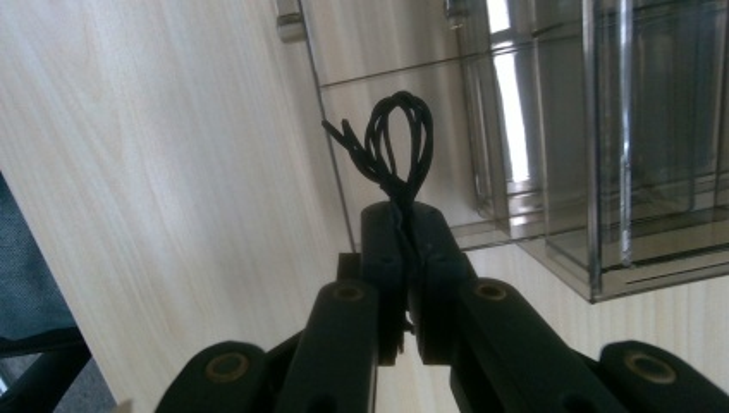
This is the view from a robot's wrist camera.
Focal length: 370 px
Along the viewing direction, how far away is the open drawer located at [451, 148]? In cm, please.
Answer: 20.0
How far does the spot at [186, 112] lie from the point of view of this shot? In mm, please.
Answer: 190
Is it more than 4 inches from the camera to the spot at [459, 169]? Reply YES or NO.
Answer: YES
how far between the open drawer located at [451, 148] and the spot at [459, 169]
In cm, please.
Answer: 1.3
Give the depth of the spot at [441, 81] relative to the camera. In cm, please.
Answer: 19.0
